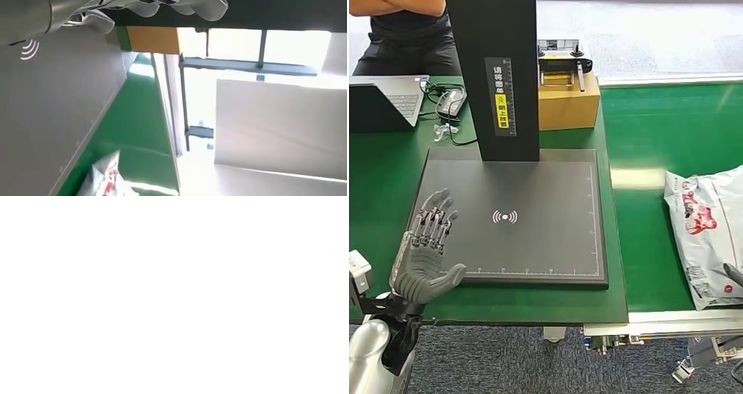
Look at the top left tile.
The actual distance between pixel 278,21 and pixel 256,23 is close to 2.6 centimetres.
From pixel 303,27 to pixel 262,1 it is 5.8 centimetres.
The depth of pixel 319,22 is 36.2 centimetres.
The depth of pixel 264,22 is 38.0 centimetres.
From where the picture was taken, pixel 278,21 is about 37.5 centimetres away.
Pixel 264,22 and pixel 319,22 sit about 6.1 centimetres from each other.
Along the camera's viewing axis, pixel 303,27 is 37.0 centimetres out.
